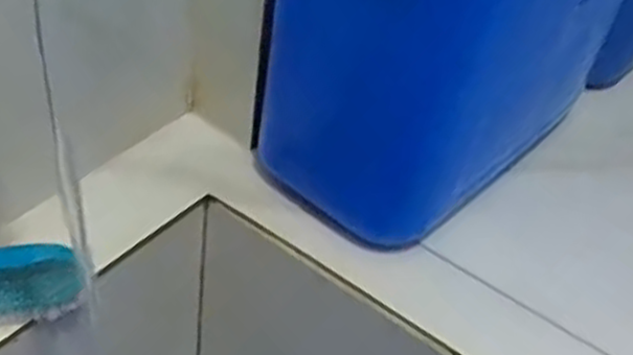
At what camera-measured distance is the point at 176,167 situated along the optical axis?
0.685m

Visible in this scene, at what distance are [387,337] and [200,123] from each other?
252 millimetres

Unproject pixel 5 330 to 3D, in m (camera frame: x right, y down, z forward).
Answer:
(-0.214, 0.105, 0.550)

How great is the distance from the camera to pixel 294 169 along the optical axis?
65.0cm

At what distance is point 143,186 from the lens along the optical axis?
689 millimetres

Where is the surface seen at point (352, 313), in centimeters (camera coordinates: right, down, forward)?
(2.8, 10.6, 63.4)

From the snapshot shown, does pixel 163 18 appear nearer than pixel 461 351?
No

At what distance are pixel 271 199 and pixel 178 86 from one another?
0.428 feet

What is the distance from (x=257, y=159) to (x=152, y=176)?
9.1cm

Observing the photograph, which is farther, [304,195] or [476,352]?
[304,195]

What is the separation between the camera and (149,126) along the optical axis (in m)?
0.690

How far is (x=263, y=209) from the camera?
0.662 meters

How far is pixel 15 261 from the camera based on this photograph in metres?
0.549

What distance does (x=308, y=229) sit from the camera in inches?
25.74

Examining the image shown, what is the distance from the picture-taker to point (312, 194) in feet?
2.140

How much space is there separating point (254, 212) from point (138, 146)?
0.119m

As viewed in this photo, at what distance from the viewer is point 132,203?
692 mm

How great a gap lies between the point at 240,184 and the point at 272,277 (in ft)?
0.268

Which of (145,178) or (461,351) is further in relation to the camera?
(145,178)

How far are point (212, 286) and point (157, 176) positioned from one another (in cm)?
11.7

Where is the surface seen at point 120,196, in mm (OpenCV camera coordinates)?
(-167, 16, 692)
